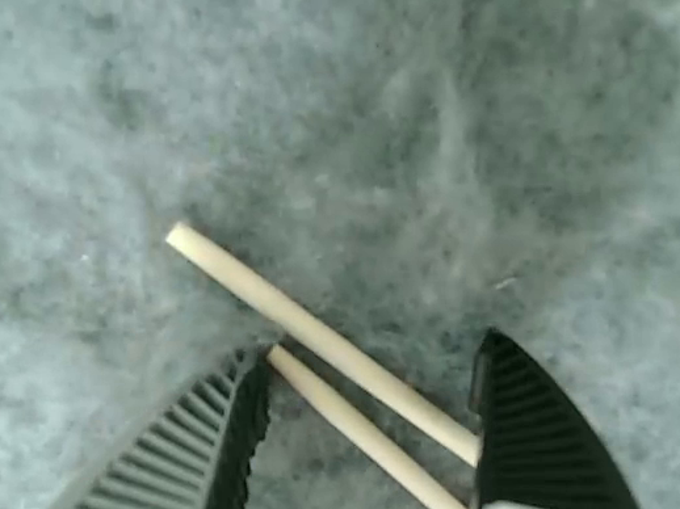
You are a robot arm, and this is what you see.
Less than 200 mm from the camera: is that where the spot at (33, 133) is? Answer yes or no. Yes.
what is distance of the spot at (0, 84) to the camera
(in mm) 96
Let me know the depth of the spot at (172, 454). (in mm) 90
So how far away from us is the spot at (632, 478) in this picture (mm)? 129
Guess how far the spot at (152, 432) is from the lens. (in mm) 94
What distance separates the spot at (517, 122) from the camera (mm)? 105
